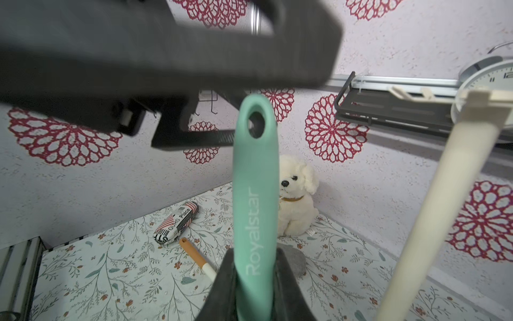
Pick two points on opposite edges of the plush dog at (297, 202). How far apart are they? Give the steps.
True size: about 22.0 cm
Edge pixels: (297, 235), (299, 159)
Apparent size = sqrt((299 - 297)^2 + (235 - 159)^2) = 76 px
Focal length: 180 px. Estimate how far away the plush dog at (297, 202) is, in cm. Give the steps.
Distance = focal length * true size / apparent size = 180 * 22.0 / 76 = 52.1 cm
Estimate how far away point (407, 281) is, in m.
0.152
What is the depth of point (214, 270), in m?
0.435
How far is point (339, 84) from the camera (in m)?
0.517
